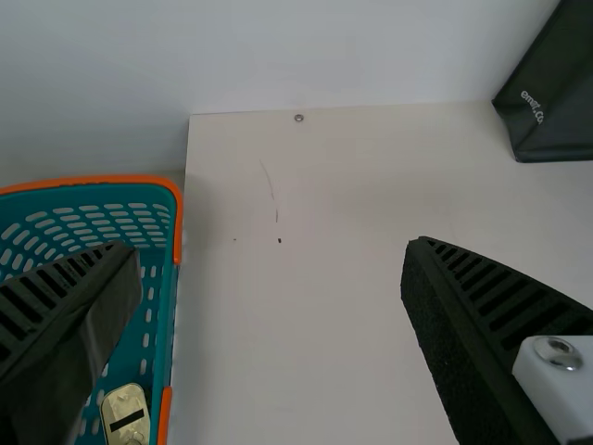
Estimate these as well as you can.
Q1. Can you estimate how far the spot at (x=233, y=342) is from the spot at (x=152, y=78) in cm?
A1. ~36.7 cm

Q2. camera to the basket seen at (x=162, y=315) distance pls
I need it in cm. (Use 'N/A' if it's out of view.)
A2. The basket seen at (x=162, y=315) sits about 36.5 cm away.

